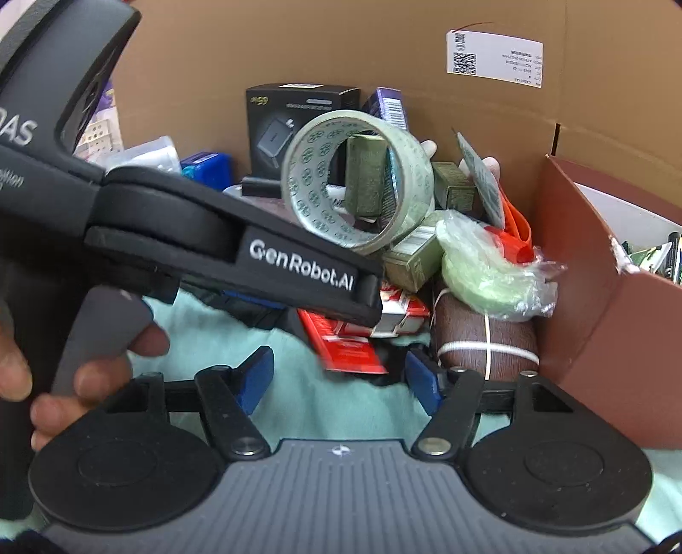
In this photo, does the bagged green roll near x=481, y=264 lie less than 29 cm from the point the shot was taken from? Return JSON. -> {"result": true}
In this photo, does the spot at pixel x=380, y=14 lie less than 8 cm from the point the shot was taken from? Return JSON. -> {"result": false}
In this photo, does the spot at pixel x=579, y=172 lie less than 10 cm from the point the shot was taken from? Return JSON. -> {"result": false}
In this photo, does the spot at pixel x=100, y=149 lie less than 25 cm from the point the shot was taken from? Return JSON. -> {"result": false}
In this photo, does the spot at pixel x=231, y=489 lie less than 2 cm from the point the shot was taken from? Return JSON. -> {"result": false}
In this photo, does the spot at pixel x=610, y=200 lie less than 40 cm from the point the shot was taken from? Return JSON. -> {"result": true}
